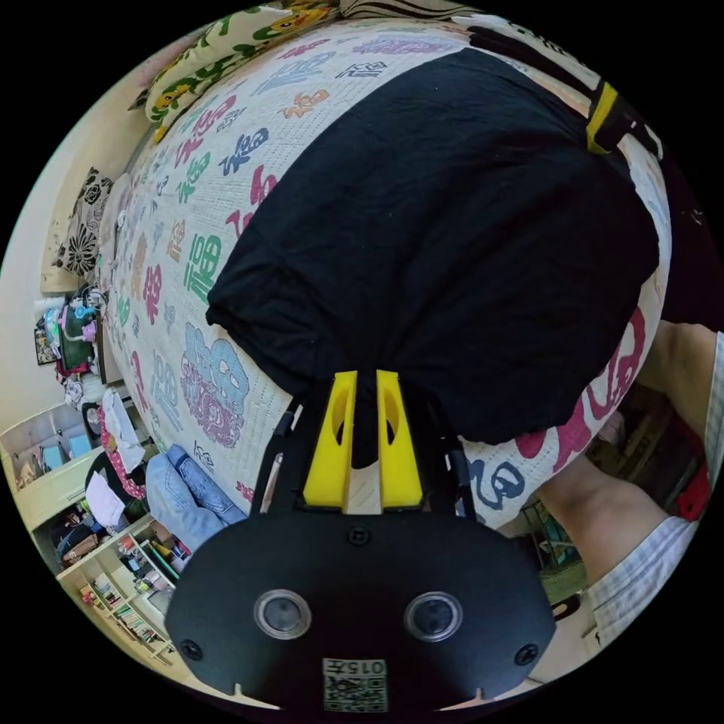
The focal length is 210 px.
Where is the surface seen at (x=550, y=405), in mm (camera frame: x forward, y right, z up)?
(119, 137, -26)

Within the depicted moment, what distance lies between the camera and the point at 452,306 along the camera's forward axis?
0.422ft

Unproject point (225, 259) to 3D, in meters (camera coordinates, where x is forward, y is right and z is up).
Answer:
(0.189, -0.156, 0.125)

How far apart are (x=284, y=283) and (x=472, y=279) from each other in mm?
136

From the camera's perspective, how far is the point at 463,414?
143mm

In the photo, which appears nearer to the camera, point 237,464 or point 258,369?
point 258,369

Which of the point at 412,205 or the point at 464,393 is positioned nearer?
the point at 412,205

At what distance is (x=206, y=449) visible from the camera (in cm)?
28.6

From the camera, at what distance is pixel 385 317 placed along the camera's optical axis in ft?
0.46

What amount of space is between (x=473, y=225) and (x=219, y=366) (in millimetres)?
288

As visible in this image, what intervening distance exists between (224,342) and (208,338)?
36 millimetres

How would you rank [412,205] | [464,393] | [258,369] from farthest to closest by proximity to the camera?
[258,369], [464,393], [412,205]

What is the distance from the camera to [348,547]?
4.3 centimetres

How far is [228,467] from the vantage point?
10.83 inches

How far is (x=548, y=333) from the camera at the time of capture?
0.11 m

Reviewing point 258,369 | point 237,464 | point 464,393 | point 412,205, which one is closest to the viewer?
point 412,205

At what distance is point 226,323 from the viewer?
183mm

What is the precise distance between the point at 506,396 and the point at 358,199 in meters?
0.18

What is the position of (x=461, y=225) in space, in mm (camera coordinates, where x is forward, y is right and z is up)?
(109, 62, 93)

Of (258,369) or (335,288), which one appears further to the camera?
(258,369)

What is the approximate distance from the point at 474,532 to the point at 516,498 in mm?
171

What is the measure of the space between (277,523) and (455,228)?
16.9 cm

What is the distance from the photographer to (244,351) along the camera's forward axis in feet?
0.63
